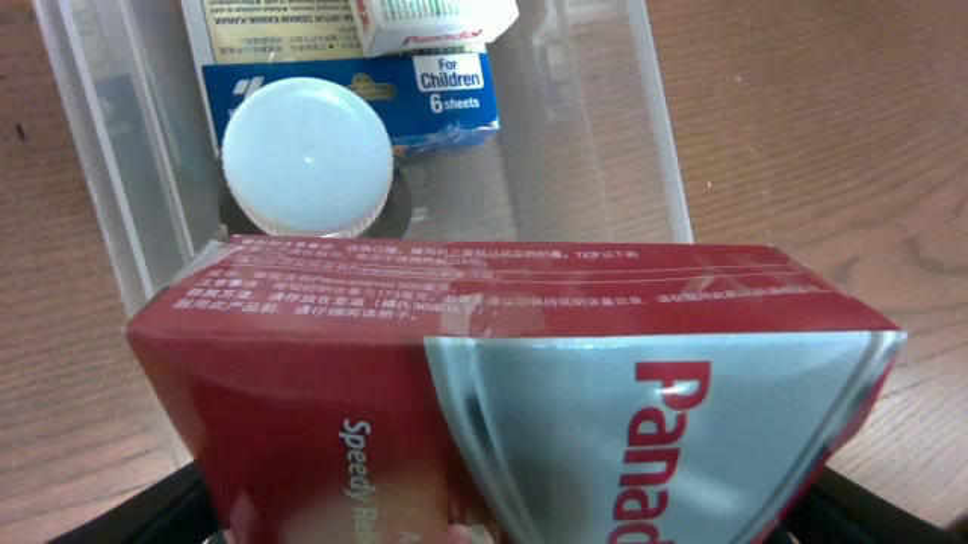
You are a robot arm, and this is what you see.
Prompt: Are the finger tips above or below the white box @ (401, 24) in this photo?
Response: below

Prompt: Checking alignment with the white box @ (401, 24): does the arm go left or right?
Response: left

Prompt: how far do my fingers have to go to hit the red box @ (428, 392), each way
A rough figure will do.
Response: left 0.01 m; up 0.04 m; back 0.03 m

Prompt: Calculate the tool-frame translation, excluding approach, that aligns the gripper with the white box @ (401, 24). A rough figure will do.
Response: left 0.03 m; up 0.07 m

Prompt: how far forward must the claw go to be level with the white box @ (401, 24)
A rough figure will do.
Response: 0.10 m

